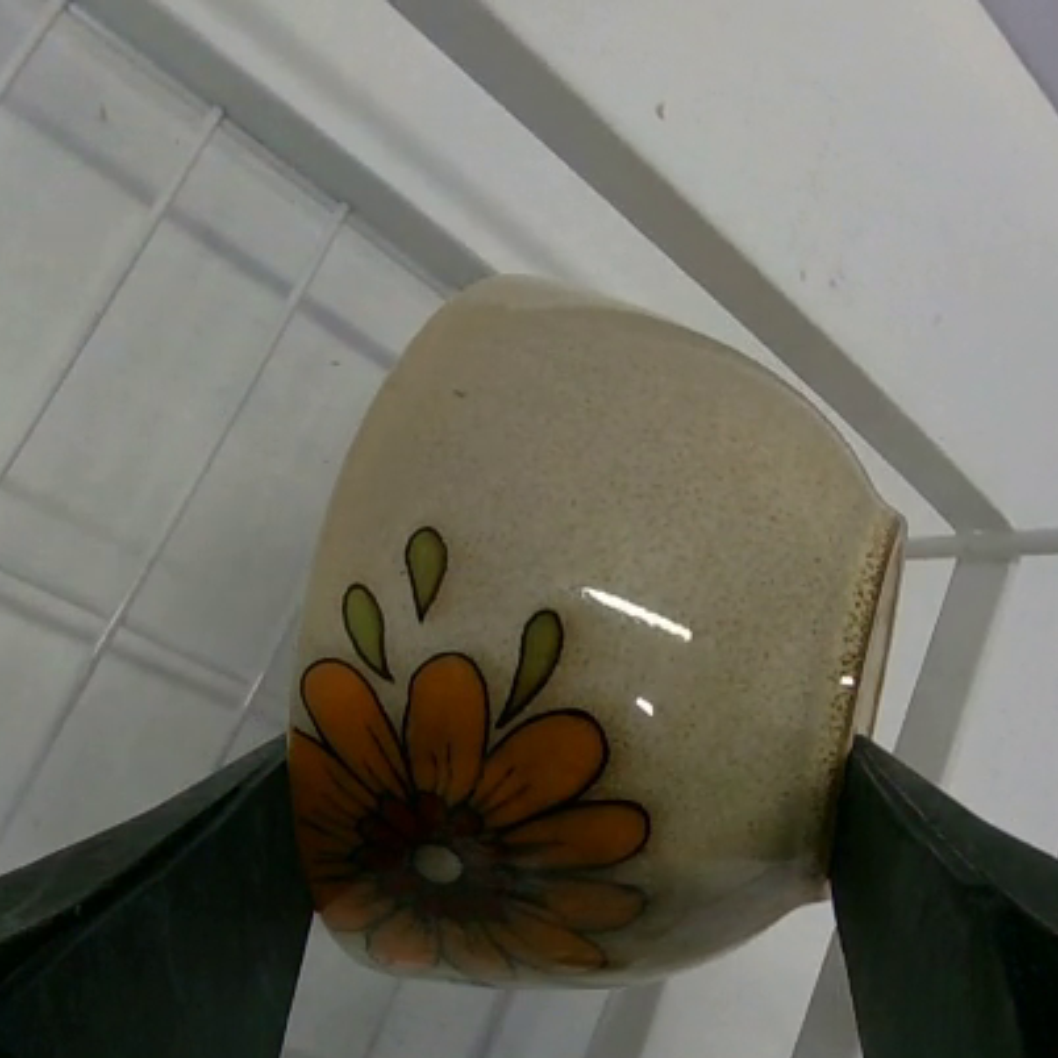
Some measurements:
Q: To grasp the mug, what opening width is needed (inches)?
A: 2.8 inches
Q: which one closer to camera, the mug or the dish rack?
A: the mug
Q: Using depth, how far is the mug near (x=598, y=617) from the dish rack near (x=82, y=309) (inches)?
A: 5.9 inches
